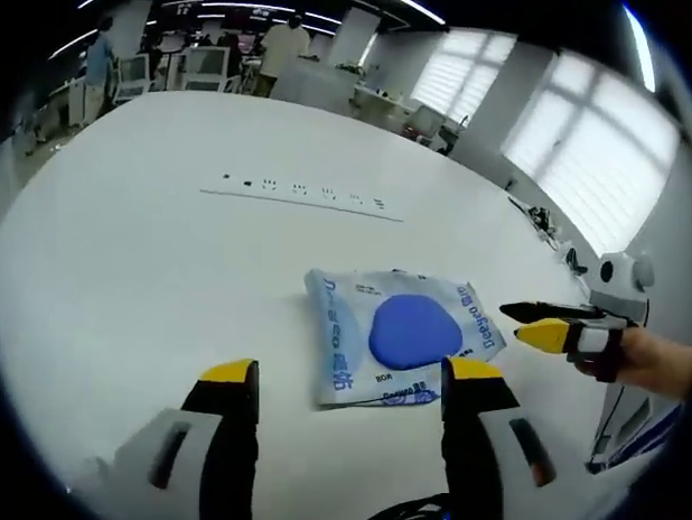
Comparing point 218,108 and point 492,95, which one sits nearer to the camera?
point 218,108

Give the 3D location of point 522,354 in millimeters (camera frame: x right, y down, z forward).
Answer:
(256, 139, 252)

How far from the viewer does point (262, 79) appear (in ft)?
5.768

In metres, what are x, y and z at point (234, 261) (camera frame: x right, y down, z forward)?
(-0.100, 0.002, 0.196)

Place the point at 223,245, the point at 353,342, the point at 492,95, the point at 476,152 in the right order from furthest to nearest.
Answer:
the point at 492,95 > the point at 476,152 > the point at 223,245 > the point at 353,342

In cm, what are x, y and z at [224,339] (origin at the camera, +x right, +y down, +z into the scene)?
(-8.9, 5.8, 15.0)

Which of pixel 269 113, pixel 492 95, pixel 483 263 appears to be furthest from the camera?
pixel 492 95

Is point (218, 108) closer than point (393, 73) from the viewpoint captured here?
Yes

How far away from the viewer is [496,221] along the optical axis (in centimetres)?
59.3

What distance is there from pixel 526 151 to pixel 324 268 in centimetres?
262.9

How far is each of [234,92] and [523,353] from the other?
289.7 centimetres

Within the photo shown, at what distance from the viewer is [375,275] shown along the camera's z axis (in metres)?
0.226

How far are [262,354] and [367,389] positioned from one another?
0.264ft

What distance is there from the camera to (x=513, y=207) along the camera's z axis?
35.50 inches

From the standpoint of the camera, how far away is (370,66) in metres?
4.290

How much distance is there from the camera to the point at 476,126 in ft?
7.418

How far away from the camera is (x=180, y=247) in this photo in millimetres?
181

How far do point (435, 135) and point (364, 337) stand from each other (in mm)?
2862

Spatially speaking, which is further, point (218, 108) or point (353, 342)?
point (218, 108)

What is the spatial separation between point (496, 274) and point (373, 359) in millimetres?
325

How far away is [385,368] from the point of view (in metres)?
0.175

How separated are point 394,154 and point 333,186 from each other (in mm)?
353

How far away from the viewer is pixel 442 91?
2.726 metres
